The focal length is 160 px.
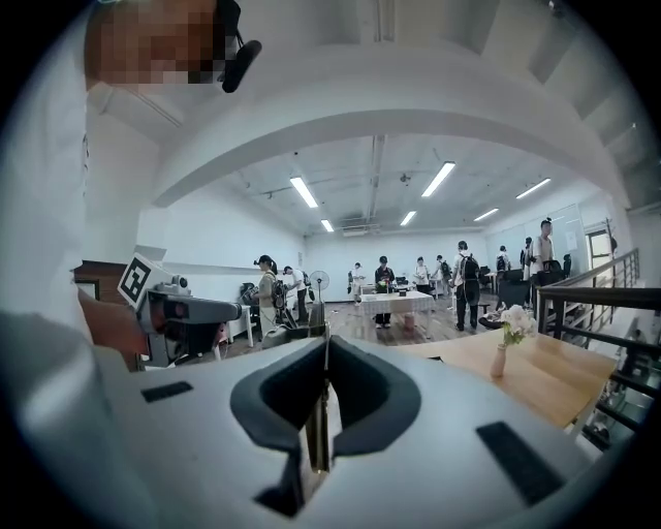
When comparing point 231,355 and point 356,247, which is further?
point 356,247

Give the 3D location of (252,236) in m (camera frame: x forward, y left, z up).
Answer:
(3.445, 1.812, 0.611)

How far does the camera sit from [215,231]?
2.407m

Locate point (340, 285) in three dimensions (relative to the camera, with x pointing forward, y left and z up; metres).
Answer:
(5.957, -0.437, -0.925)

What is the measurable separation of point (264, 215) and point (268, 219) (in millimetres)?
170

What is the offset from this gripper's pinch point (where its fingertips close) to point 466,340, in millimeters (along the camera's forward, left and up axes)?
(592, -837, -423)

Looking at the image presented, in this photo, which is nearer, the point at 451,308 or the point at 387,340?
the point at 387,340

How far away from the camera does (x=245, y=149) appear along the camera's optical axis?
0.885 meters

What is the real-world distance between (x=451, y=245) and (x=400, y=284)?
3.061 m

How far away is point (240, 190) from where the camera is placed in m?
2.973

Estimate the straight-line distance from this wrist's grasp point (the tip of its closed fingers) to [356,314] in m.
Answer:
4.563

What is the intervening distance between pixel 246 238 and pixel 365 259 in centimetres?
417.3

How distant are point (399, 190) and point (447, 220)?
9.489 ft

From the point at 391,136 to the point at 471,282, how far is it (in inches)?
117.26

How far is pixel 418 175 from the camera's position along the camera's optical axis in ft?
10.843

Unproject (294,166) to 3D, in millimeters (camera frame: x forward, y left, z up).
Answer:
(2797, 683, 1903)

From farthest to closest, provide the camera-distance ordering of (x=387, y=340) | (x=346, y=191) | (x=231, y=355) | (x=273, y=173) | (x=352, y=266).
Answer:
1. (x=352, y=266)
2. (x=346, y=191)
3. (x=273, y=173)
4. (x=387, y=340)
5. (x=231, y=355)

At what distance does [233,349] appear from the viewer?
221.0cm

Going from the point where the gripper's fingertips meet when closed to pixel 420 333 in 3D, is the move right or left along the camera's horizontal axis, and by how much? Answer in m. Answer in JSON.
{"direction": "right", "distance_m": 1.715}

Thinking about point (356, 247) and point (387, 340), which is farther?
point (356, 247)

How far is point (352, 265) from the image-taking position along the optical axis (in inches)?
232.86

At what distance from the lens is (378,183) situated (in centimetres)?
351.0

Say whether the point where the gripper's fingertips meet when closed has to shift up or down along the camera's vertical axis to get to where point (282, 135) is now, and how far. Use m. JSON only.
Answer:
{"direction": "up", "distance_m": 0.877}

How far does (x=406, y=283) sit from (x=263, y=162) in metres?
4.883

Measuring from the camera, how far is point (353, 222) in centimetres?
579.9

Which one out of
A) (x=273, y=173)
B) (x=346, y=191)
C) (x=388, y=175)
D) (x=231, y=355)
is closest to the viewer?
(x=231, y=355)

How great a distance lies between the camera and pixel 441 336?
2.163 metres
